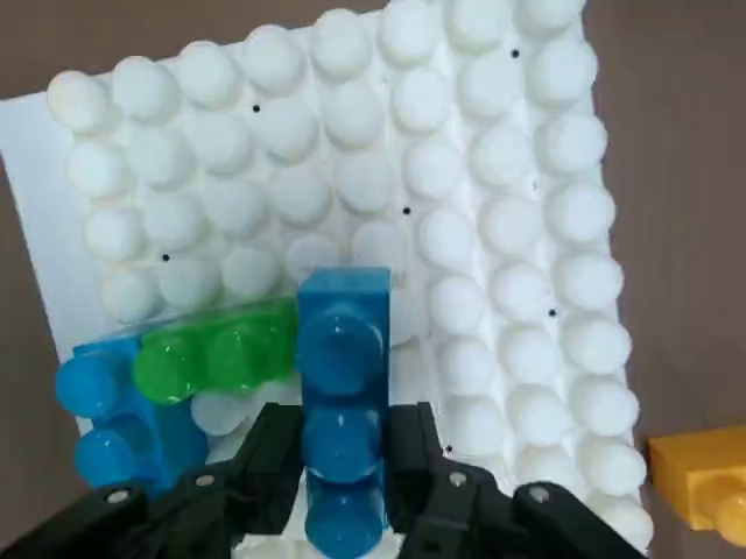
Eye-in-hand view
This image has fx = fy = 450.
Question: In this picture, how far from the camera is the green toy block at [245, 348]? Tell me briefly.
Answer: The green toy block at [245, 348] sits about 7.1 inches away.

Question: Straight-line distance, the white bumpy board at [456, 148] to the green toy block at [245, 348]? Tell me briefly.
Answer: Somewhere around 5.0 inches.

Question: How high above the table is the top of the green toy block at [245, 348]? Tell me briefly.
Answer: Its top is 2.8 inches up.

